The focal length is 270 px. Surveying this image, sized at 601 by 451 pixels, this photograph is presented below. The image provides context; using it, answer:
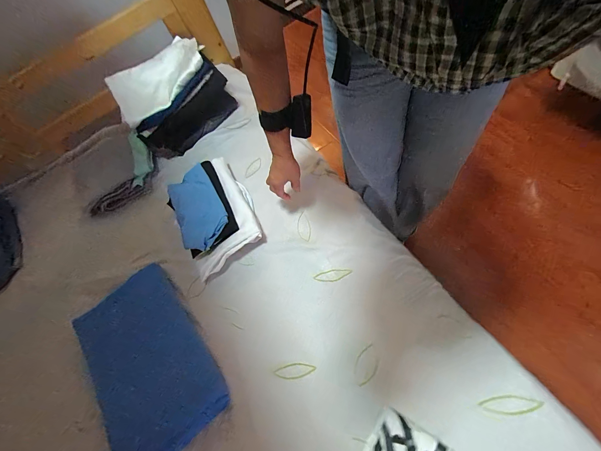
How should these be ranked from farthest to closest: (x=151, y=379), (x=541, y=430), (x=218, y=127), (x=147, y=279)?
(x=218, y=127) → (x=147, y=279) → (x=151, y=379) → (x=541, y=430)

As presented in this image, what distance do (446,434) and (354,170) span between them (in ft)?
1.687

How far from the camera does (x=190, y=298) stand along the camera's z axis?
62.0cm

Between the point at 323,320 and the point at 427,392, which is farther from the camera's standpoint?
the point at 323,320

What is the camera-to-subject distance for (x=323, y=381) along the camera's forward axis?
50.5cm

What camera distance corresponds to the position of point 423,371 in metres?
0.470

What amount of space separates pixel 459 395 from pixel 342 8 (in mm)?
560

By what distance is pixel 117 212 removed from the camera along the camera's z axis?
27.60 inches

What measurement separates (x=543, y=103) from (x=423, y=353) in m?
0.929

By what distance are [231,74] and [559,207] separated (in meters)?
1.121

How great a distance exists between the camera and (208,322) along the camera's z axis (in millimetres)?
591

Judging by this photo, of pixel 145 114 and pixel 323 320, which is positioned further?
pixel 145 114

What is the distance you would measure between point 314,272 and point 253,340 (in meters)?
0.193

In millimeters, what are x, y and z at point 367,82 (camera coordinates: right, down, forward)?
(115, -247, 462)

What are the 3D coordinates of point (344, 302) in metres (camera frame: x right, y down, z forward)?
(0.093, 0.162, 0.559)

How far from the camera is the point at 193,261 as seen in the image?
65.6cm

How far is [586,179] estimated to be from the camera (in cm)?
82.9

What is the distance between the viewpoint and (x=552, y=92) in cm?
85.2

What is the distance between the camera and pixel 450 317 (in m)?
0.497

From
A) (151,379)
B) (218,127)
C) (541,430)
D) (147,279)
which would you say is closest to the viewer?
(541,430)

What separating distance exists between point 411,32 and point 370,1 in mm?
43

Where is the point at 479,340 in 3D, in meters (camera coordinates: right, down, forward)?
(0.316, 0.203, 0.471)

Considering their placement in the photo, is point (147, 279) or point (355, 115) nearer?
point (355, 115)
